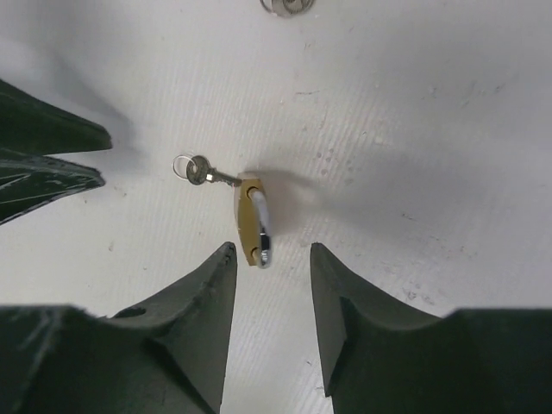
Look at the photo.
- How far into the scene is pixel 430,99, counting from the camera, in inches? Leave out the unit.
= 6.7
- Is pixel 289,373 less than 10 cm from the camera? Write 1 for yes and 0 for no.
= 0
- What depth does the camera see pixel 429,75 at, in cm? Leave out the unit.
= 16.9
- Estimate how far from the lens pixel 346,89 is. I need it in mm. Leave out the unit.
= 184
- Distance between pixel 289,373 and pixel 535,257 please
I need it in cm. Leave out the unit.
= 16.6
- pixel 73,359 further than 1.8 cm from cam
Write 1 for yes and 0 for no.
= 1
